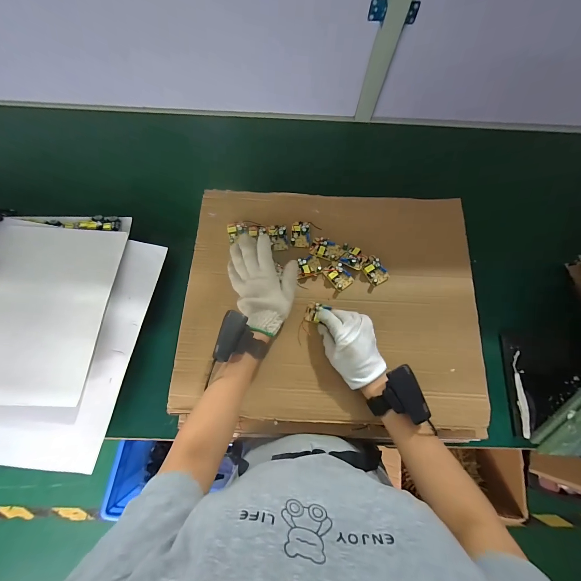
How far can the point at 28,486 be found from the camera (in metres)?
1.03

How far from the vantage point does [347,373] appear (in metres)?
0.40

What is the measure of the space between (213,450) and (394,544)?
212mm

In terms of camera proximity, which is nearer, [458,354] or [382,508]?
[382,508]

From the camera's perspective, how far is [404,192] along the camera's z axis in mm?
779

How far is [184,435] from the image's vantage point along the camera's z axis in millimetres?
327

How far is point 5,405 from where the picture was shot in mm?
424

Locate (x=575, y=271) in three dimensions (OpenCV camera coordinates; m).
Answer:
(0.628, -0.042, 0.587)

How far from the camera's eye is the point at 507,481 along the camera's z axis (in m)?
0.96

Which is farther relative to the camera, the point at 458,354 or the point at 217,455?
the point at 458,354

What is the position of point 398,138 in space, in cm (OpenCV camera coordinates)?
(29.9, -42.2, 73.9)

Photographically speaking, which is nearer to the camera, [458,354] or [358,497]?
[358,497]

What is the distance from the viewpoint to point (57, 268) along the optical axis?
1.626 feet

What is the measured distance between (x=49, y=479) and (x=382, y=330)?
1.40 m

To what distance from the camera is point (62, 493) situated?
1041mm

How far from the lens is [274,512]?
0.23 metres

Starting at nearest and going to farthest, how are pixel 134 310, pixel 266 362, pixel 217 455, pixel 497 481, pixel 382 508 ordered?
pixel 382 508 < pixel 217 455 < pixel 266 362 < pixel 134 310 < pixel 497 481

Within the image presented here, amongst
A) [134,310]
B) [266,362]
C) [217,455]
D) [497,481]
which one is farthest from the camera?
[497,481]

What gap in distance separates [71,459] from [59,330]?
0.21 meters

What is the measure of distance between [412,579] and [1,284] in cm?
71.2

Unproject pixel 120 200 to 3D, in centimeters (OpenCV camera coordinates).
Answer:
(-56.3, -29.8, 88.2)

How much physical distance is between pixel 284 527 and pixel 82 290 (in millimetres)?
505

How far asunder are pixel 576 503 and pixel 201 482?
5.630 ft
